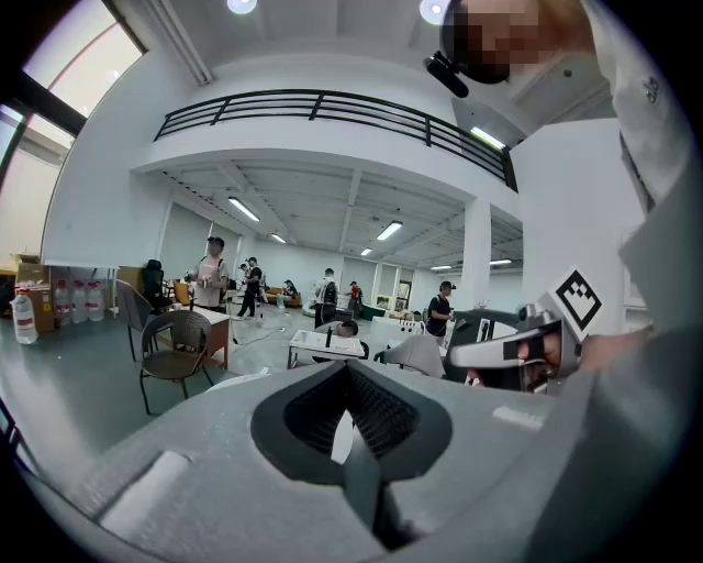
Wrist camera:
Query: Tell me the distance from the viewpoint to the spot at (408, 129). (Unit: feet) Number only.
Result: 5.6
Query: Compared to the spot at (328, 125), how much farther from the lens is the spot at (377, 283) in feet? Number only.
Result: 12.2
Query: depth of the spot at (360, 271) relative to the spot at (296, 214), how much more
(Unit: feet) Number only.
Result: 4.4
Query: what's the gap in depth from the spot at (355, 153) to the spot at (317, 166)
(Unit: feet) Number only.
Result: 1.9
Query: What distance separates the spot at (317, 166) from the spot at (377, 283) in feet? Number only.
Result: 12.5
Query: What's the spatial distance between the spot at (408, 129) and the spot at (360, 271) in feet? Number only.
Result: 13.2
Query: Judging from the image, how far is the spot at (296, 214) from the spot at (328, 125) in feet? Number only.
Result: 9.0
